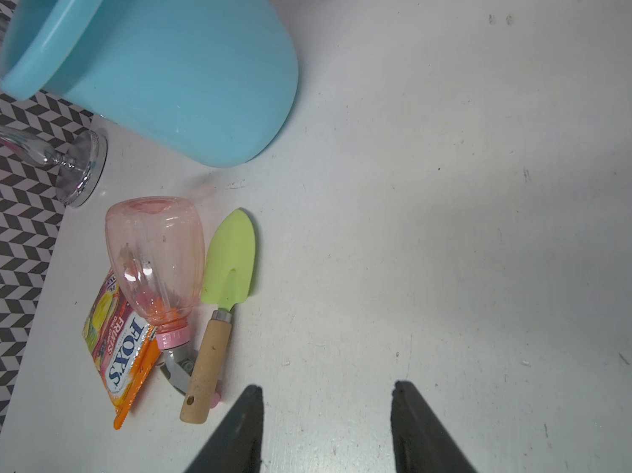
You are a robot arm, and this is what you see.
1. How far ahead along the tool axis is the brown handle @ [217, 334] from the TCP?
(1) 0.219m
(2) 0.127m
(2) 0.127m
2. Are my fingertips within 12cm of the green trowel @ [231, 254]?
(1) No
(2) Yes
(1) No
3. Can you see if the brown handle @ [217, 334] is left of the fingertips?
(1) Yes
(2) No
(1) Yes
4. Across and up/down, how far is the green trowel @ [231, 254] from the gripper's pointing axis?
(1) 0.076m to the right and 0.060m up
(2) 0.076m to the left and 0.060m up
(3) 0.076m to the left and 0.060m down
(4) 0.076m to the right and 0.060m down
(3) 0.076m to the left and 0.060m down
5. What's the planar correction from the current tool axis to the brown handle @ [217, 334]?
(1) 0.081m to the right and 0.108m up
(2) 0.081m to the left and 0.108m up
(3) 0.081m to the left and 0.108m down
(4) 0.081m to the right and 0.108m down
(3) 0.081m to the left and 0.108m down
